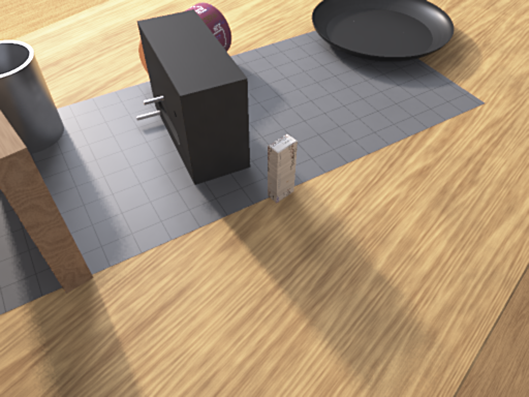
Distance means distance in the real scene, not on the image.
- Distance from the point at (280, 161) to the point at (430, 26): 43.5 cm
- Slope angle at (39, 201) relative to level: 90°
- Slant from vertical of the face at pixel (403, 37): 90°
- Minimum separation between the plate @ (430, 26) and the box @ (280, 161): 24.8 cm
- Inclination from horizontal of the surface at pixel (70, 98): 0°
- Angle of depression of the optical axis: 48°
